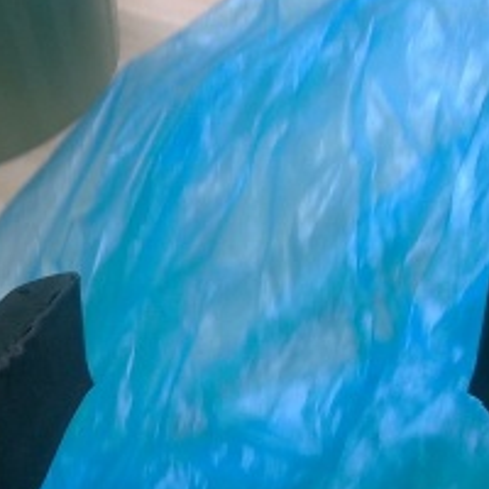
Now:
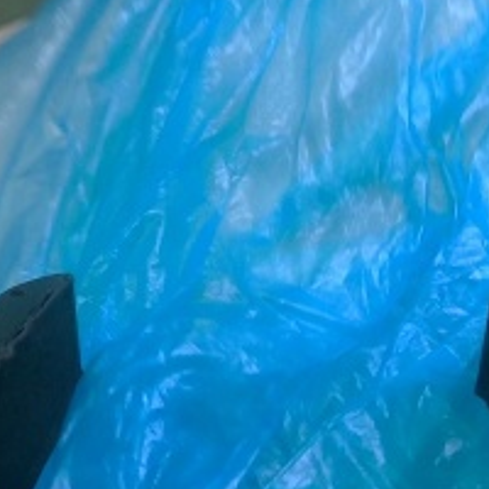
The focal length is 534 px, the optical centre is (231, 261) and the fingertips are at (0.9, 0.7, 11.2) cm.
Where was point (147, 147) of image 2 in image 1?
[123, 276]
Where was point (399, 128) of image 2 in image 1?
[349, 271]
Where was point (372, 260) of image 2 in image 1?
[325, 392]
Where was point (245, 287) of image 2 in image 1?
[214, 415]
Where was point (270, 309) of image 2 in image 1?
[235, 439]
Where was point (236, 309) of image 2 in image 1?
[205, 436]
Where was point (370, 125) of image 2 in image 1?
[325, 267]
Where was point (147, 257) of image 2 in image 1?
[119, 386]
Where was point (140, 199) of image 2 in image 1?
[116, 323]
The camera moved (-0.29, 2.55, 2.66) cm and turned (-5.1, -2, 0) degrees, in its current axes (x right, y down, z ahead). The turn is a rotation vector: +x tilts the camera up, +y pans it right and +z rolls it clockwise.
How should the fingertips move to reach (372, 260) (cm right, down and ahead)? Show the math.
In image 1: (325, 392)
Lens distortion: small
With the camera's turn undone = (325, 392) rotated by (5.1, 2, 0) degrees = (343, 343)
Disparity in y = 343 − 260 = 83 px
Pixels from centre = 343 − 261 = 82 px
Depth = (focal length × move down − pixels from centre × move ahead) / disparity = (534 × 2.55 − 82 × 2.66) / 83 = (1361.7 − 218.12) / 83 = 1143.58 / 83 = 13.8 cm
Right of the camera = (x − centre x) × depth / focal length = (372 − 231) × 13.8 / 534 = 3.6 cm
Down from the camera = (y − centre y) × depth / focal length = (260 − 261) × 13.8 / 534 = 0.0 cm
From the fingertips = (right, down, depth) − fingertips = (3.6, 0.0, 13.8) − (0.9, 0.7, 11.2) = (2.7, -0.7, 2.6) cm
If I closed now, would that point be between the fingertips? no
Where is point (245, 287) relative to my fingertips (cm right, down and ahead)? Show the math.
In image 1: (214, 415)
Lens distortion: small
With the camera's turn undone = (214, 415) rotated by (5.1, 2, 0) degrees = (233, 365)
Disparity in y = 365 − 287 = 78 px
Pixels from centre = 365 − 261 = 104 px
Depth = (focal length × move down − pixels from centre × move ahead) / disparity = (534 × 2.55 − 104 × 2.66) / 78 = (1361.7 − 276.64) / 78 = 1085.06 / 78 = 13.9 cm
Right of the camera = (x − centre x) × depth / focal length = (245 − 231) × 13.9 / 534 = 0.4 cm
Down from the camera = (y − centre y) × depth / focal length = (287 − 261) × 13.9 / 534 = 0.7 cm
From the fingertips = (right, down, depth) − fingertips = (0.4, 0.7, 13.9) − (0.9, 0.7, 11.2) = (-0.5, 0.0, 2.7) cm
If I closed now, would that point be between the fingertips? no
